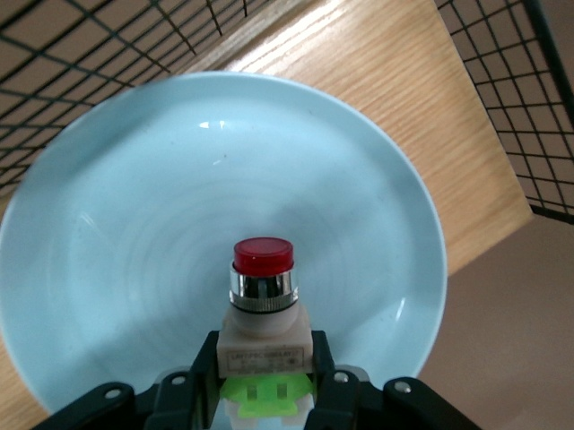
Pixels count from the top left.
Given the spot at <87, 350> and the spot at <453, 367>, return the one closer to the camera. the spot at <87, 350>
At what distance from the camera does the spot at <530, 306> appear? about 39 cm
The spot at <453, 367> to the spot at <306, 42>, how far? about 40 cm
please estimate depth for the spot at <320, 411> about 9 cm
